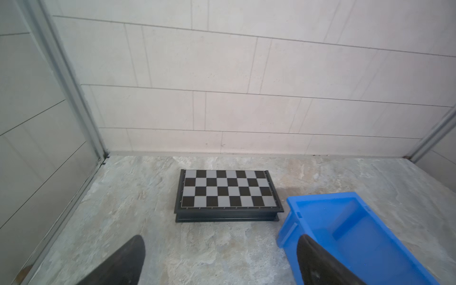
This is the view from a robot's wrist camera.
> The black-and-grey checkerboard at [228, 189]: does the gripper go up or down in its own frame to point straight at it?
down
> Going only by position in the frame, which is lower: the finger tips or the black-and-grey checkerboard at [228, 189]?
the finger tips
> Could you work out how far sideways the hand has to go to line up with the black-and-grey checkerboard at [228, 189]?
right by 1.3 centimeters
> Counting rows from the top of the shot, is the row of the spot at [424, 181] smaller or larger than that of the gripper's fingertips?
smaller
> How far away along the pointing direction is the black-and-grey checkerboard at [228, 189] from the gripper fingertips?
about 24.5 centimeters
